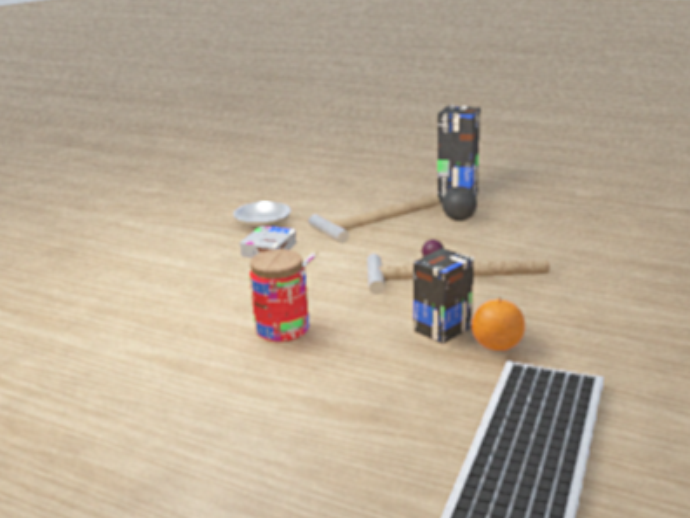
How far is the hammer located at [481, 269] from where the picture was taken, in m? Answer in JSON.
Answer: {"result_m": 1.35}
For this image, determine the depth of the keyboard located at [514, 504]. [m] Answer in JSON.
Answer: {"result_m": 0.81}
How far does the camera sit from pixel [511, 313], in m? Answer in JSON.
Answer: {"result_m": 1.10}
